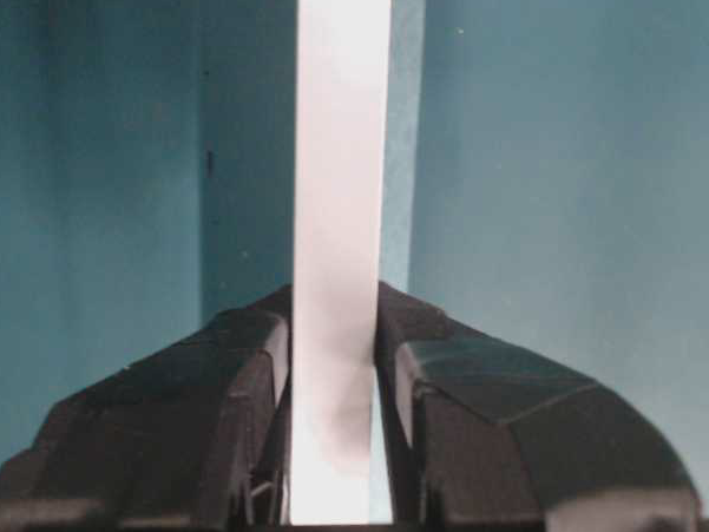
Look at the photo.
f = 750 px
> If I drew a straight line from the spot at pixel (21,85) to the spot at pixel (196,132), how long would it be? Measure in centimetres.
4.4
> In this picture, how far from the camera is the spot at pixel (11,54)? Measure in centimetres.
18.2
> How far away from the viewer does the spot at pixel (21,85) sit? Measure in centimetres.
18.4
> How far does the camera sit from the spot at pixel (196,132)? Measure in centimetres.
18.8
